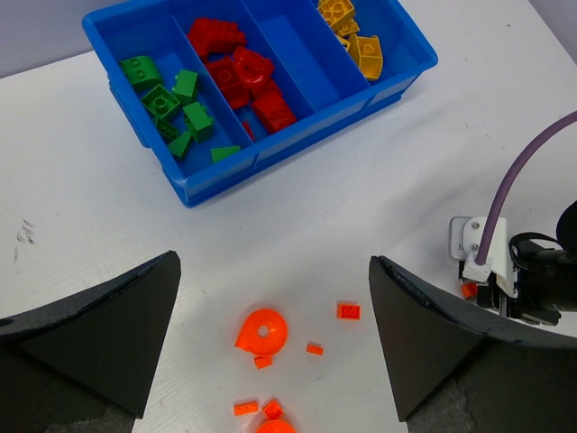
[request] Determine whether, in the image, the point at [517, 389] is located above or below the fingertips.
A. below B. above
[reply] A
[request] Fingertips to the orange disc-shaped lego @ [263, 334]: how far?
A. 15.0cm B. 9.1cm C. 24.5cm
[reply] C
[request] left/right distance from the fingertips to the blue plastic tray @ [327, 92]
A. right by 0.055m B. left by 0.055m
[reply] A
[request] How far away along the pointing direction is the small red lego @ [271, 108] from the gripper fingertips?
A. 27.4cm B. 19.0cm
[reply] A
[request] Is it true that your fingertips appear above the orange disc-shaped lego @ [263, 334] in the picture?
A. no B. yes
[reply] B
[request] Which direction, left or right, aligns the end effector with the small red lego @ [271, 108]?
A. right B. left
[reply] B
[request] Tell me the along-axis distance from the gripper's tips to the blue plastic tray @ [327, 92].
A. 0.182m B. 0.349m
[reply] B
